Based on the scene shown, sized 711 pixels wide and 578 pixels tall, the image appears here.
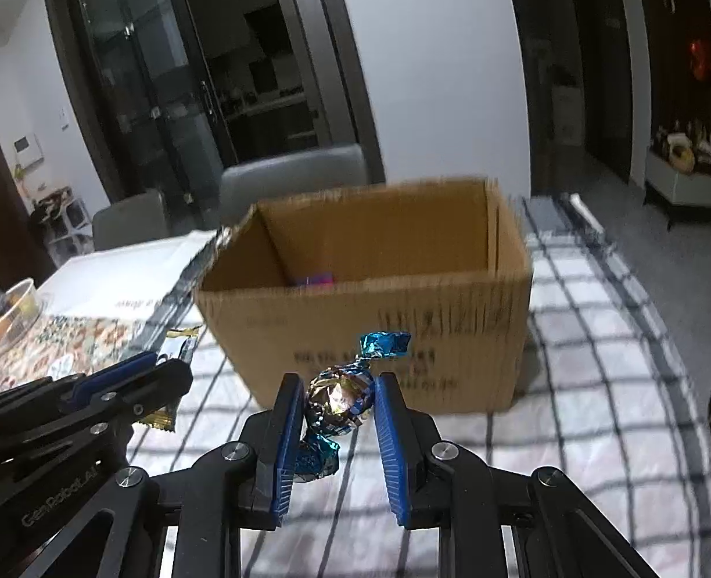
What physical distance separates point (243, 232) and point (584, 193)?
8.191 feet

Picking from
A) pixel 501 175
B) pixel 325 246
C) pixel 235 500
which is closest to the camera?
pixel 235 500

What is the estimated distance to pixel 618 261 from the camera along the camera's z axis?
388 millimetres

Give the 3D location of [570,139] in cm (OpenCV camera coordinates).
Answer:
(203.8, -139.1, 272.4)

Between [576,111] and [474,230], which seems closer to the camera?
[474,230]

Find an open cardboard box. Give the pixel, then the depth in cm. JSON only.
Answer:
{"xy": [380, 316], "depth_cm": 22.0}

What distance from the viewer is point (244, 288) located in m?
0.32

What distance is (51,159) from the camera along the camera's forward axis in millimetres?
1553

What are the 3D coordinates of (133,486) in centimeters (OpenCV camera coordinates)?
(-4.9, 4.5, 6.0)

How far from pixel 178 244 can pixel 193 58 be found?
111.2 centimetres

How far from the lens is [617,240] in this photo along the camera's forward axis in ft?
5.18

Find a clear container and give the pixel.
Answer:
[4,313]

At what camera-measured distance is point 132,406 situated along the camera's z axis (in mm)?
116

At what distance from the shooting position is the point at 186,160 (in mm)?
1622

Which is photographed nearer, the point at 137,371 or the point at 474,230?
the point at 137,371

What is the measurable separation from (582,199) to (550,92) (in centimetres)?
136.6

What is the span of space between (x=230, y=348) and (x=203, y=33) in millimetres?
3987

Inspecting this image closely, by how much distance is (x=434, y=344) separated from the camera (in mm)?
229

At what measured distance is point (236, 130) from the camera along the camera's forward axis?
3.22 m
